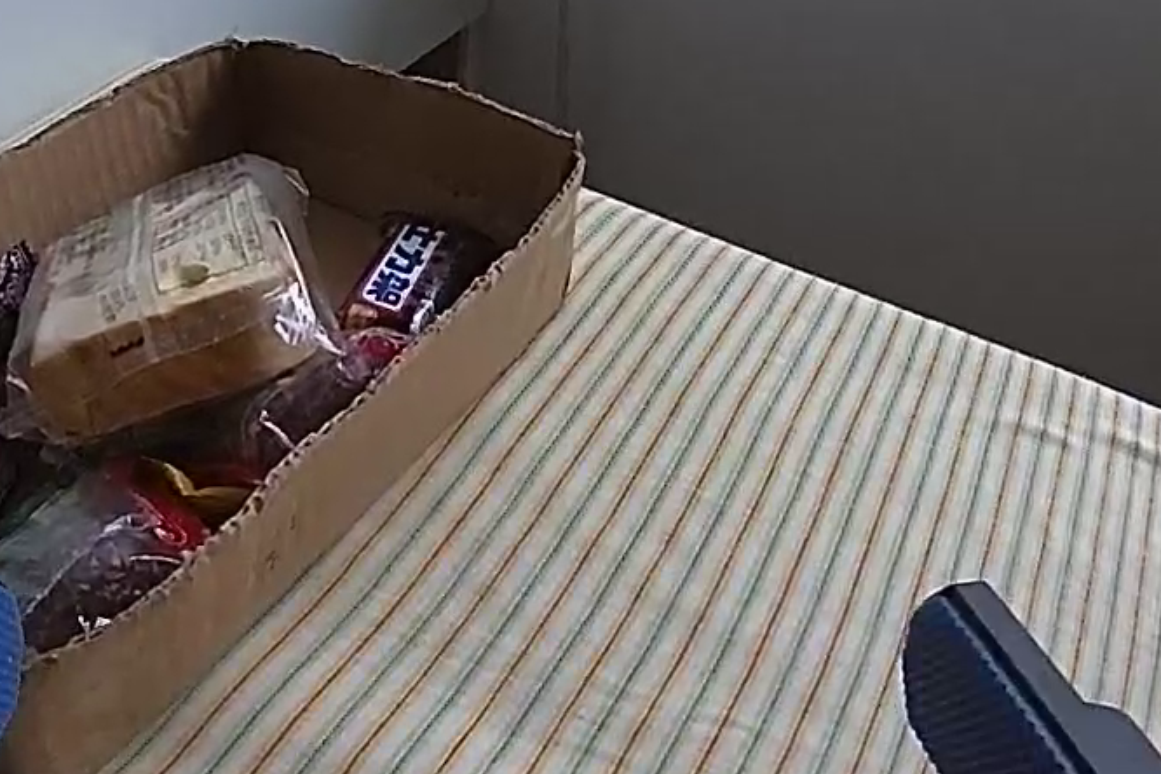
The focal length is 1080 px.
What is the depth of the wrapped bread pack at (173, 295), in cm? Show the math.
Actual span ≈ 8.6 cm
Opposite edges: (10, 352), (299, 253)
Span in the image = √((299 - 10)² + (352 - 253)²) = 305 px
Distance from the camera = focal length × actual span / span in the image = 1080 × 8.6 / 305 = 30.5 cm
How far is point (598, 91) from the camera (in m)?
0.862
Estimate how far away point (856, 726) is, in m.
0.257
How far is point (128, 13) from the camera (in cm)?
53.5
